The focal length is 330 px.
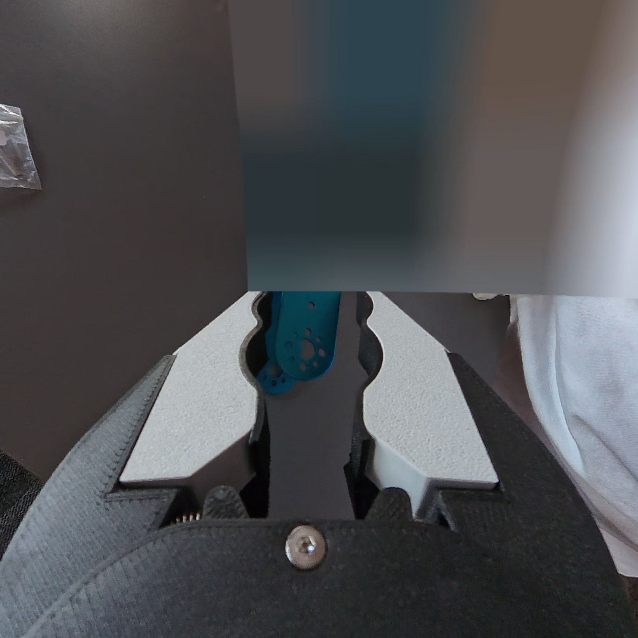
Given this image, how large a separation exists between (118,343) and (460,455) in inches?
6.22

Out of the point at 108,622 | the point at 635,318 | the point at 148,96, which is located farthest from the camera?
the point at 148,96

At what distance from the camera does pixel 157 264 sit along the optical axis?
0.18 meters

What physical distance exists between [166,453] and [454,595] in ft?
0.18

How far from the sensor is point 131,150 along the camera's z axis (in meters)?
0.21

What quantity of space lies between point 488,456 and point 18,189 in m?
0.24

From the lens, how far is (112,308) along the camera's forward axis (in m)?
0.17

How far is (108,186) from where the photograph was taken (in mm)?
193

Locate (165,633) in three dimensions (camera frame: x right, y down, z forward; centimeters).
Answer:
(-2.0, 4.0, 4.2)

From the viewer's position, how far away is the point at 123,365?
15.8cm

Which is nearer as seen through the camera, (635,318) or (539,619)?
(539,619)

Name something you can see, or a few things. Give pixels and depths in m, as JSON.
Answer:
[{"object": "blue end bracket", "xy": [304, 344], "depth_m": 0.131}]

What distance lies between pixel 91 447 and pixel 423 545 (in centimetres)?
6.6

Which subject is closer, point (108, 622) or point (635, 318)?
point (108, 622)

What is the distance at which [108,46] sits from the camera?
23.8cm

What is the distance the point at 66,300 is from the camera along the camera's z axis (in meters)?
0.16

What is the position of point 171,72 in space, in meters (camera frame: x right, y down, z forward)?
(-0.113, -0.189, 0.250)

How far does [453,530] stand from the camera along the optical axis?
56mm
